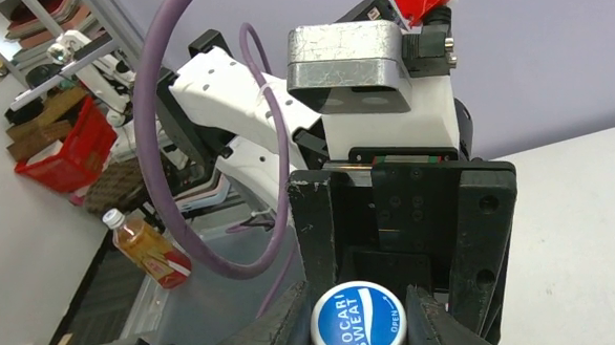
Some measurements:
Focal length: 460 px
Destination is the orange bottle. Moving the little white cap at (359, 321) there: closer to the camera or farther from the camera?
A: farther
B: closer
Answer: A
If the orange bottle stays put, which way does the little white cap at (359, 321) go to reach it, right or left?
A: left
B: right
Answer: A
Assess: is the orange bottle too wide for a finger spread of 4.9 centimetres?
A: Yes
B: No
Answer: A
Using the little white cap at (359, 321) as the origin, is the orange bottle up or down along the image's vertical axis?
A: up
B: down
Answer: A
